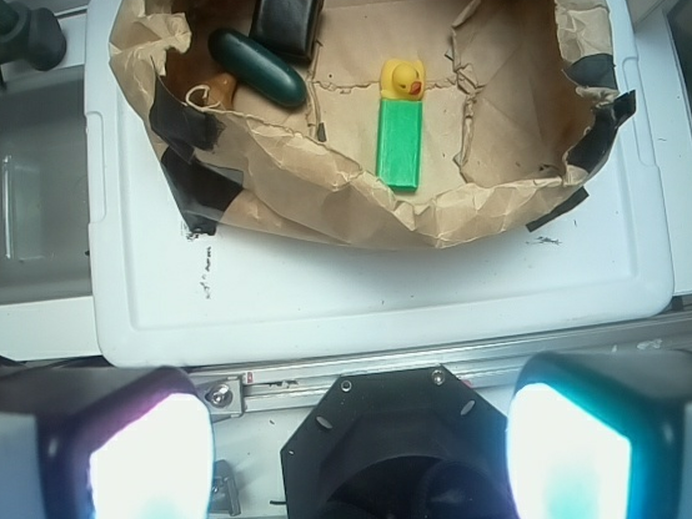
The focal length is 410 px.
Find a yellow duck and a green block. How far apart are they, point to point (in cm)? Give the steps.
Yellow duck: at (401, 77), depth ≈ 27.4 cm
Green block: at (399, 116), depth ≈ 28.2 cm
Offset across the image ≈ 2.4 cm
Depth offset = 28.2 - 27.4 = 0.8 cm
Distance = sqrt(offset across the image^2 + depth offset^2) = sqrt(2.4^2 + 0.8^2) = 2.5 cm
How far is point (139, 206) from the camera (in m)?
0.298
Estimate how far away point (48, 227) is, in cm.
36.4
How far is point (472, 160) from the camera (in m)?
0.289
